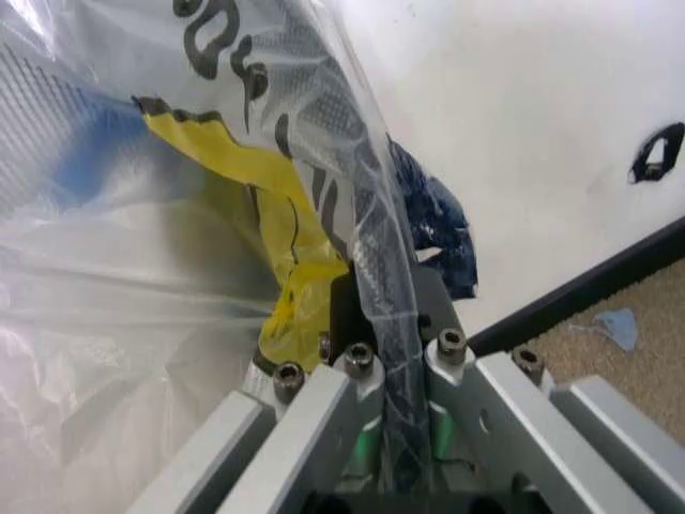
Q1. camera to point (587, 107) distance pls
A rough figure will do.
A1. 36 cm.

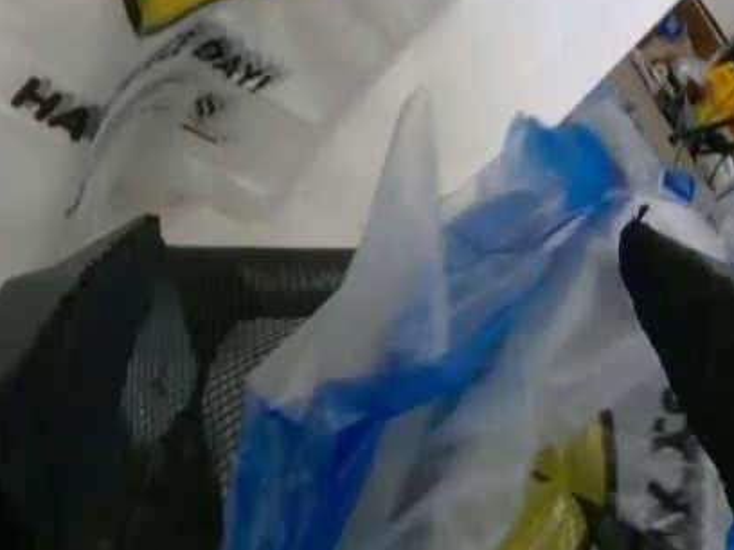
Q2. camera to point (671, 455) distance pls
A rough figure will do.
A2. 26 cm.

